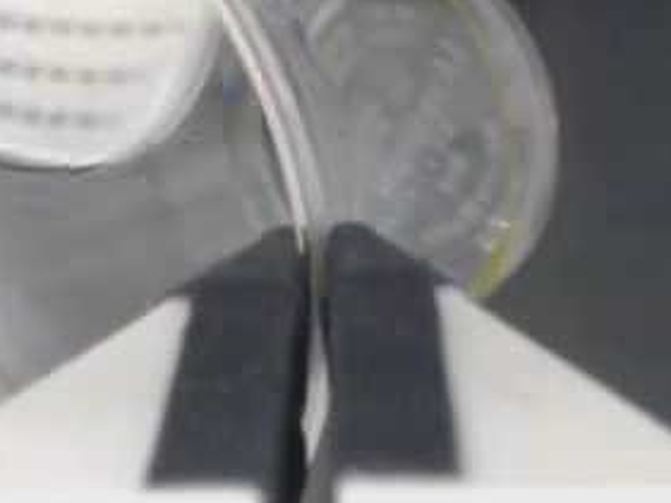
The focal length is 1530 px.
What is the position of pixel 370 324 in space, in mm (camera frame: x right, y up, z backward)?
(2, -4, -92)

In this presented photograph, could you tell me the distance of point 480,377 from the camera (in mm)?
84

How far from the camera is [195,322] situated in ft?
0.307

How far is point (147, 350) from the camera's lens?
89mm

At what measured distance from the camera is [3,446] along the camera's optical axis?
3.01 inches

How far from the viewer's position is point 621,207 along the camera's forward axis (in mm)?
254

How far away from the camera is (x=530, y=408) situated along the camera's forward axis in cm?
8.0

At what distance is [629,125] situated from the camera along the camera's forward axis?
9.88 inches

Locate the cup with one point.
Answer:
[250,116]

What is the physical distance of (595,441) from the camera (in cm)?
7.6
